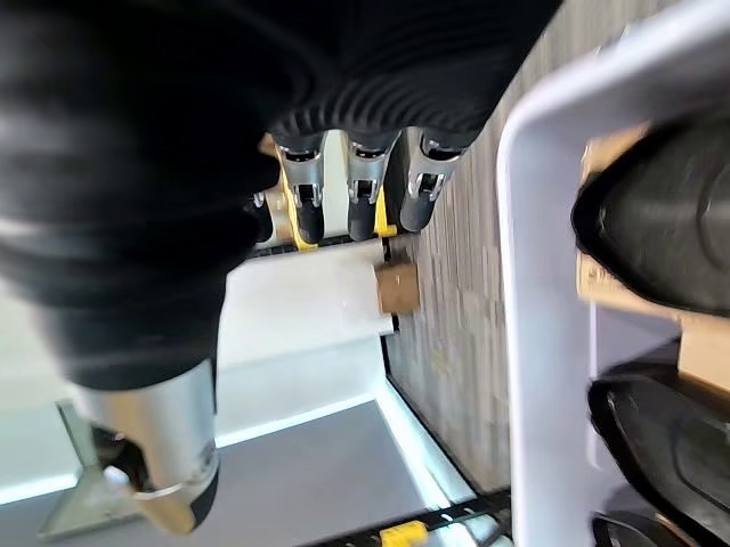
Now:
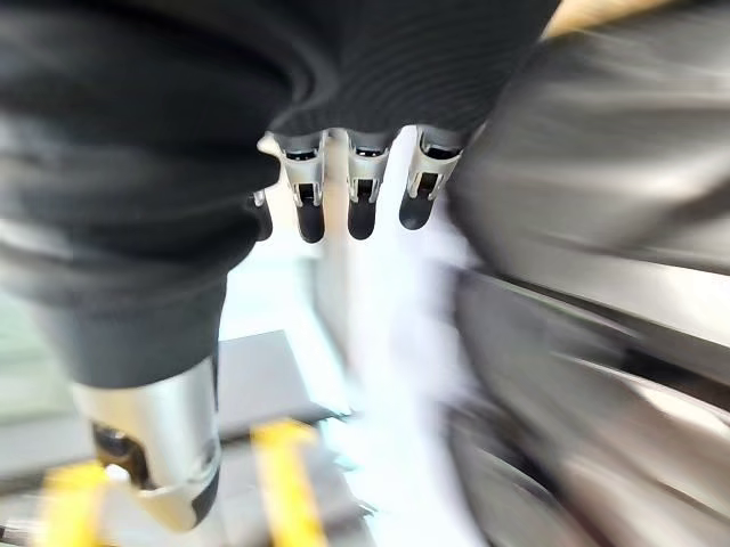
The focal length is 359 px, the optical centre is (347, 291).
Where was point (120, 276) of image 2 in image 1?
on the gripper
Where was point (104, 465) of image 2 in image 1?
on the gripper
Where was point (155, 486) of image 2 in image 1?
on the gripper
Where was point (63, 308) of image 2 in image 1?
on the gripper
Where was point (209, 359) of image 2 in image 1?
on the gripper
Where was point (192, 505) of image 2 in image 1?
on the gripper
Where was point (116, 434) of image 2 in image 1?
on the gripper
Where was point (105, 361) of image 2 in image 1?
on the gripper
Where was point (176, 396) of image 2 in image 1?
on the gripper
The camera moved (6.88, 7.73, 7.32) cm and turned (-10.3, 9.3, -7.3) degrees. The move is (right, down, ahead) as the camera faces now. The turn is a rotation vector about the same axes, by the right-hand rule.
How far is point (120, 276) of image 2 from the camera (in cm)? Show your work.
Same point in image 1: it moves with the camera, so can't triangulate
Estimated depth ~ 5.2 cm
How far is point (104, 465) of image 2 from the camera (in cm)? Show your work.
Same point in image 1: it moves with the camera, so can't triangulate
Estimated depth ~ 7.1 cm
